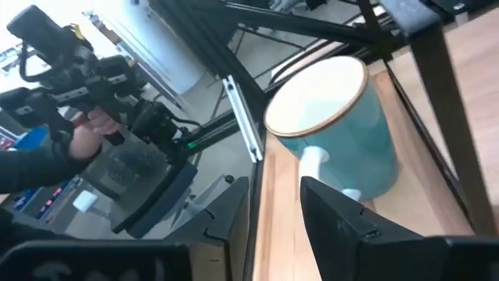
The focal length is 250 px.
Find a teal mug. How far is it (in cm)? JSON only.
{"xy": [324, 116], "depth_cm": 18.7}
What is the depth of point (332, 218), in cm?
7.2
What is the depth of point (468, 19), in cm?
30.9
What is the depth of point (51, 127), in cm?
40.8
